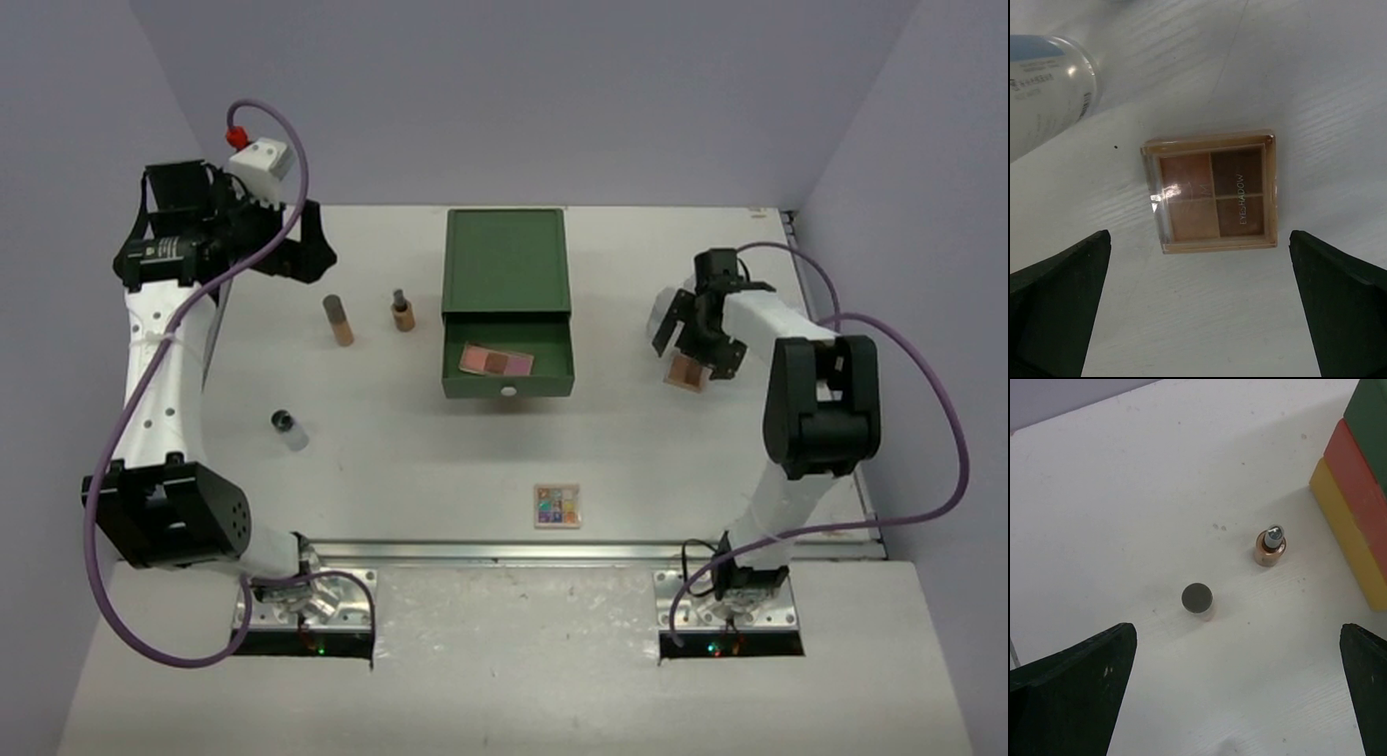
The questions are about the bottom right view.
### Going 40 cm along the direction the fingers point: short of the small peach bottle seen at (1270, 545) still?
no

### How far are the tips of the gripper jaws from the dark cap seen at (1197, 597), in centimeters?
18.9 cm

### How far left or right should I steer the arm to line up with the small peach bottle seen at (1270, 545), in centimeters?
right: 2.8 cm

